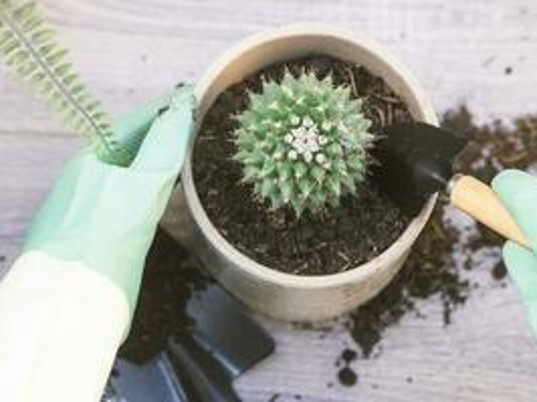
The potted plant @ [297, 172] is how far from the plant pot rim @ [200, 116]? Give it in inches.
4.4 inches
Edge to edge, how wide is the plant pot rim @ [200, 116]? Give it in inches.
6.6 inches
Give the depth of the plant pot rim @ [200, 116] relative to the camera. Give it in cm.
129.4 centimeters
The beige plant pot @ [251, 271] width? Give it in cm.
17.0 centimeters
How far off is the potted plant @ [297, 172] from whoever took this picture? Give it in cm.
121.2 centimeters
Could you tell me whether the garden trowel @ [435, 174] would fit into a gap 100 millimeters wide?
Yep
